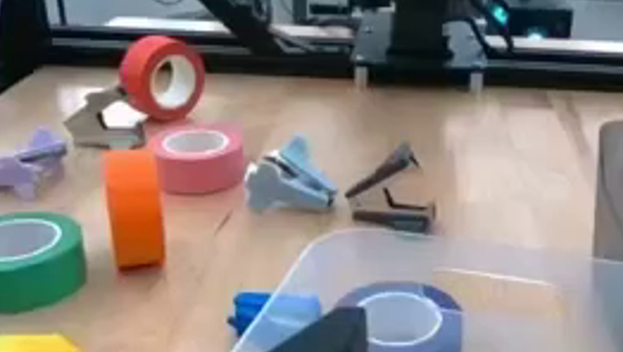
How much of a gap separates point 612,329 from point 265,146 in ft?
1.165

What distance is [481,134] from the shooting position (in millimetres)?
613

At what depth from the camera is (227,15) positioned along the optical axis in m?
0.752

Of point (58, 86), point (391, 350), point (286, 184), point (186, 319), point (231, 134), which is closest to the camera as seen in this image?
point (391, 350)

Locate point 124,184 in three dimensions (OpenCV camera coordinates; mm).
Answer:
(-91, 5, 416)

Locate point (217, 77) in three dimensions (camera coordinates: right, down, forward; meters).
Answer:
(-0.081, -0.090, 0.745)

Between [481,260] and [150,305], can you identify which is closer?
[481,260]

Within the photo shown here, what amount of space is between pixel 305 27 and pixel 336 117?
0.722ft

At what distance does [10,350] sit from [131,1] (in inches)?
95.89

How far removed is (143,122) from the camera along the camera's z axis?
629 millimetres

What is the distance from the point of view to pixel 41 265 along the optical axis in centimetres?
40.3

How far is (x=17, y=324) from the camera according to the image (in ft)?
1.299

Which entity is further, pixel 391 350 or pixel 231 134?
pixel 231 134

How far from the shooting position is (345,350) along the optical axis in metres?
0.092

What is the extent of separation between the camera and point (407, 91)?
706mm

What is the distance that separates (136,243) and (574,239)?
25.0 centimetres

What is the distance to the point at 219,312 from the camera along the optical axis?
1.307 feet

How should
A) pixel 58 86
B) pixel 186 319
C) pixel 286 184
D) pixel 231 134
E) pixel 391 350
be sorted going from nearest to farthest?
pixel 391 350
pixel 186 319
pixel 286 184
pixel 231 134
pixel 58 86

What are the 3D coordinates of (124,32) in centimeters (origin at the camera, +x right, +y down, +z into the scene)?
(-17.7, -14.0, 81.7)

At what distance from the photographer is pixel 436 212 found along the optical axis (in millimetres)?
487

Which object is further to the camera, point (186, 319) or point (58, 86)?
point (58, 86)

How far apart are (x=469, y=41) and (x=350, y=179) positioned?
0.288m

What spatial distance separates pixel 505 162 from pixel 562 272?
27.1 cm
